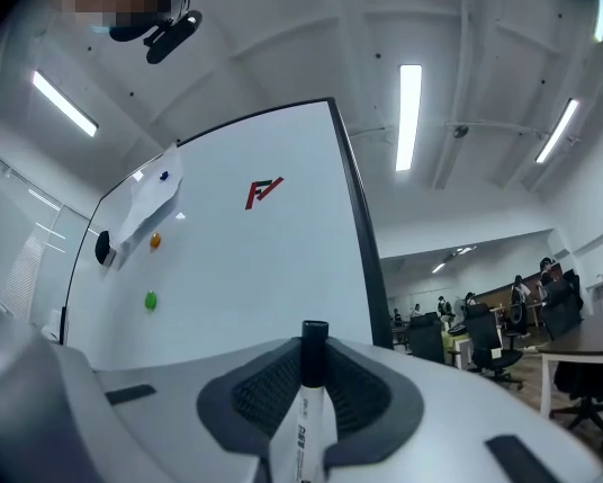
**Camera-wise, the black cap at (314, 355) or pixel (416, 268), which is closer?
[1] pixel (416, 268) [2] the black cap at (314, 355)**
[2]

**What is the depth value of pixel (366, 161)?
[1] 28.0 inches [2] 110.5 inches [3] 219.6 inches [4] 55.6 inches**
[2]

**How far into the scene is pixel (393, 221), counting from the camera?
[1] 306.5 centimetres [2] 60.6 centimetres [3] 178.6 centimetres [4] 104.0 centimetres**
[1]

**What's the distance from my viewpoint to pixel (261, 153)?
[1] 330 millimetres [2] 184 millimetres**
[1]

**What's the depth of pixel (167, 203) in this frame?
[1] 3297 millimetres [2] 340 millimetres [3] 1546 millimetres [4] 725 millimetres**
[2]

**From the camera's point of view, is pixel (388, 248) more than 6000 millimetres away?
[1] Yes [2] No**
[2]

